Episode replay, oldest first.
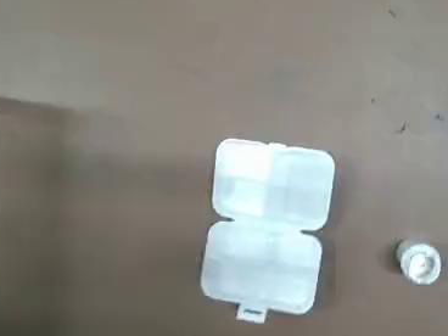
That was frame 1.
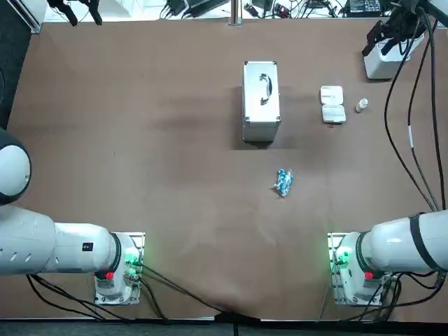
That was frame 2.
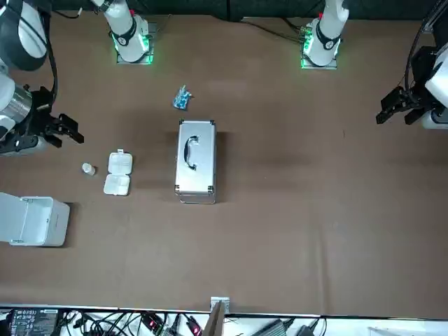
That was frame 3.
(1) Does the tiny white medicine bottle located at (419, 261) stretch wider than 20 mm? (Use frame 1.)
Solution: yep
